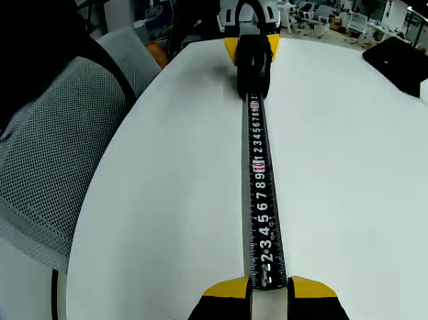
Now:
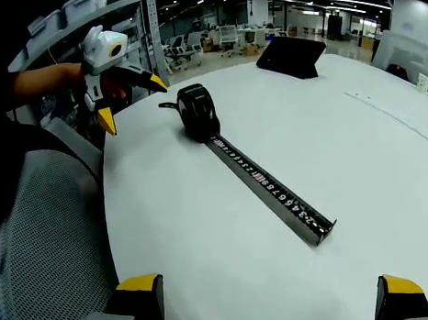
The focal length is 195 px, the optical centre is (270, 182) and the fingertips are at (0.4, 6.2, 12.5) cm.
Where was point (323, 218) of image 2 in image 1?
[282, 268]
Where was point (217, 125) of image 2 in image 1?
[265, 85]
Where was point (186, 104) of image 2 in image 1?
[242, 52]
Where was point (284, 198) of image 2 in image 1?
[263, 209]
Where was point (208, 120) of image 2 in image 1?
[256, 76]
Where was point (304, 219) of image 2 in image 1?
[261, 252]
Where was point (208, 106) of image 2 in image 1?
[260, 61]
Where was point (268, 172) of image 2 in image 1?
[272, 166]
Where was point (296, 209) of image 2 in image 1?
[264, 232]
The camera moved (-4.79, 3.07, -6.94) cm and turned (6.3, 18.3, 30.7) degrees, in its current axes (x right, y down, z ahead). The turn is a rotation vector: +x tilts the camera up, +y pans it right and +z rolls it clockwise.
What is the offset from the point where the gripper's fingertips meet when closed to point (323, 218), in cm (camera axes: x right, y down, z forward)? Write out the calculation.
Same point in image 1: (282, 268)
Lens distortion: small
With the camera's turn undone = (282, 268) rotated by (-6.3, -18.3, -30.7) degrees = (272, 291)
Shift in y = 291 - 218 = 73 px
Pixels from centre = 291 - 182 = 109 px
Depth = (focal length * move down - pixels from centre * move ahead) / shift = (195 * 3.07 - 109 * (-6.94)) / 73 = (598.65 - (-756.46)) / 73 = 1355.11 / 73 = 18.6 cm
Right of the camera ≈ 5.3 cm
Down from the camera ≈ 3.6 cm
From the fingertips = (right, down, depth) - fingertips = (5.3, 3.6, 18.6) - (0.4, 6.2, 12.5) = (4.9, -2.6, 6.1) cm
If I closed now, would that point be between the fingertips? no
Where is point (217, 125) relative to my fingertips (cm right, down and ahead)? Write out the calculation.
Same point in image 1: (265, 85)
Lens distortion: noticeable, but triangulation still works here
With the camera's turn undone = (265, 85) rotated by (-6.3, -18.3, -30.7) degrees = (157, 135)
Shift in x = 157 - 217 = -60 px
Pixels from centre = 157 - 270 = -113 px
Depth = (focal length * move right - pixels from centre * move ahead) / shift = (195 * (-4.79) - (-113) * (-6.94)) / (-60) = (-934.05 - 784.22) / (-60) = -1718.27 / (-60) = 28.6 cm
Right of the camera ≈ -8.3 cm
Down from the camera ≈ -8.9 cm
From the fingertips = (right, down, depth) - fingertips = (-8.3, -8.9, 28.6) - (0.4, 6.2, 12.5) = (-8.7, -15.1, 16.1) cm
If I closed now, would that point be between the fingertips? no
